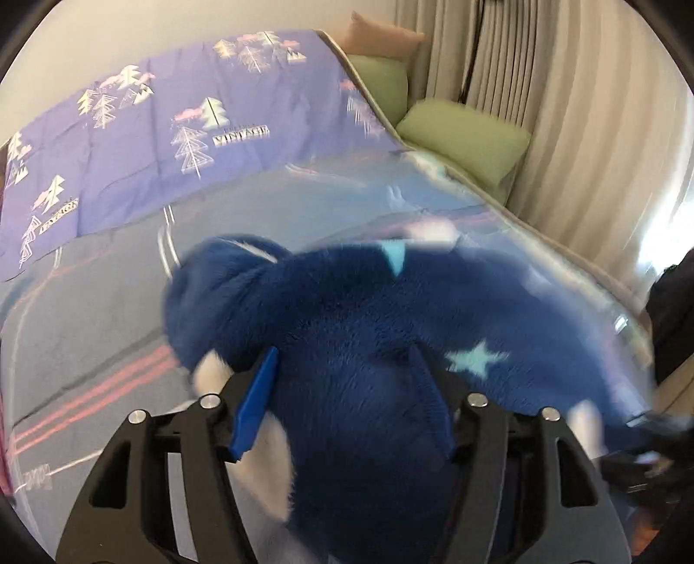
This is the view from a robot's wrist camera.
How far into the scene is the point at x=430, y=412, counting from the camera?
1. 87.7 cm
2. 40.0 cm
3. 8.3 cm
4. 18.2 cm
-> 3
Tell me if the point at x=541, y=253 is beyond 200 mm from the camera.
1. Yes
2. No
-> 1
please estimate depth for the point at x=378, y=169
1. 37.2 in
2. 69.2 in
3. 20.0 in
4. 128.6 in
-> 3
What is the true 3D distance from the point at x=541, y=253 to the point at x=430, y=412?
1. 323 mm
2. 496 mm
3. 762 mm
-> 2
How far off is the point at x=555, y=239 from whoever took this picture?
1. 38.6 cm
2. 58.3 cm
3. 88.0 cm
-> 3
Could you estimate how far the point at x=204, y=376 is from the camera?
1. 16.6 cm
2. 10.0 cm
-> 2
